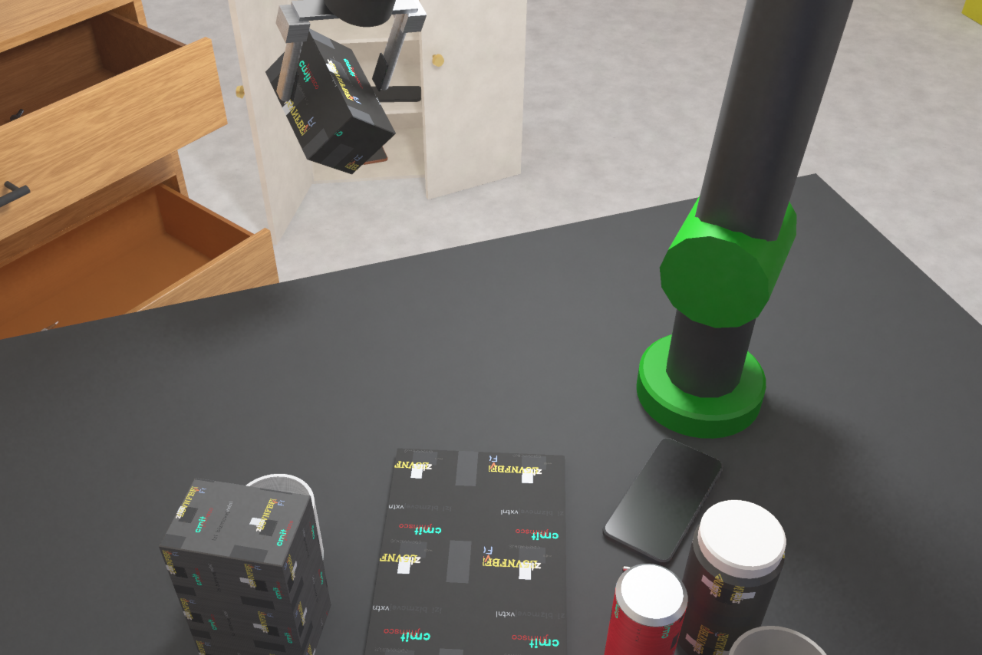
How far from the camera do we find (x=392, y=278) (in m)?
1.184

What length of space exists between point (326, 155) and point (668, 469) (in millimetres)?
473

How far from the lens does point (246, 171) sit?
2.521 m

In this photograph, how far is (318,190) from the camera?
2.458m

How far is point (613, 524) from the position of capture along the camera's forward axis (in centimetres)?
90.3

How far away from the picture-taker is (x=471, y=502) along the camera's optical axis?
919 millimetres

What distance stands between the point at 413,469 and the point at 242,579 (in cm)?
26.2

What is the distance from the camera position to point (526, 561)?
87.1cm

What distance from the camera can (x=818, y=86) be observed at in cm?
75.8

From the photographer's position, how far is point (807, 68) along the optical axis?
0.740m

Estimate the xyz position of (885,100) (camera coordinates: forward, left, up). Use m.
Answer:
(2.840, -1.168, 0.673)

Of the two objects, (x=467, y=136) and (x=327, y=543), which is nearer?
(x=327, y=543)

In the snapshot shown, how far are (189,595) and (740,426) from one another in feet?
1.834

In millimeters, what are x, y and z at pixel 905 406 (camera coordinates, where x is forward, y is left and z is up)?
(1031, -445, -85)

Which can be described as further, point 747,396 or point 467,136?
point 467,136

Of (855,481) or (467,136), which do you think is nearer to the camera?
(855,481)

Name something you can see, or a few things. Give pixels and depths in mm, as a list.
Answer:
- box [333, 106]: 973 mm

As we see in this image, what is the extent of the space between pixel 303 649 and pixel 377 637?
0.066 metres
